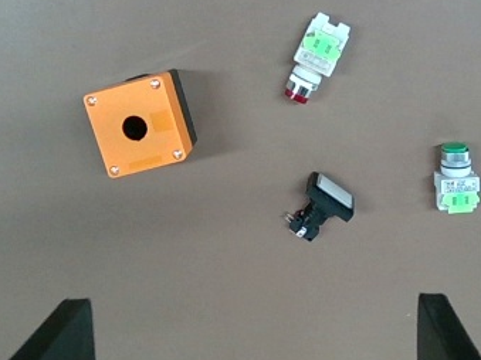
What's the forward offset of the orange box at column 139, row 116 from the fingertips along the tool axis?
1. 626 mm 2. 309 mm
2.
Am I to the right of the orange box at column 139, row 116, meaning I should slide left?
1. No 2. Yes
2.
